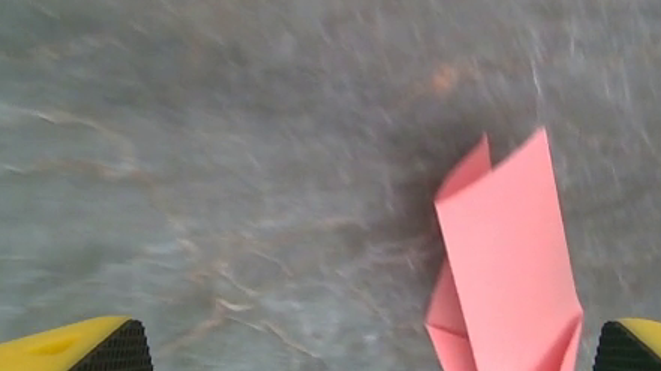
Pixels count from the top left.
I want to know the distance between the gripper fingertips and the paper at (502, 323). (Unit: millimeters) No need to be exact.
184 mm.
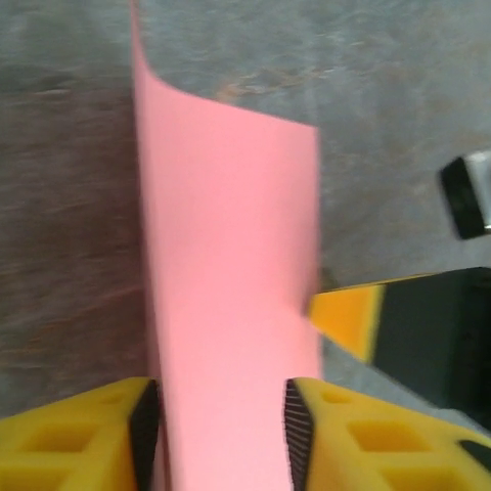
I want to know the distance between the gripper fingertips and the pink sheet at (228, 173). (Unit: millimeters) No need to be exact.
100 mm.
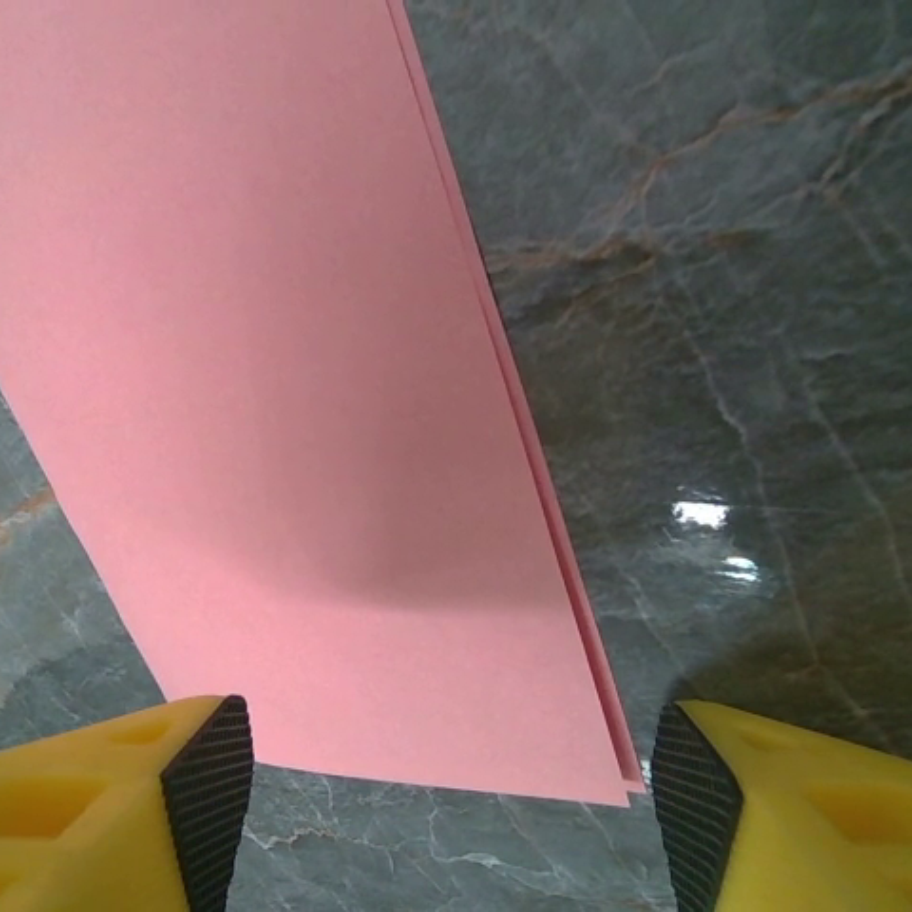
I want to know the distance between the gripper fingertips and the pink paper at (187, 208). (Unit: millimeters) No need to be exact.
74 mm.
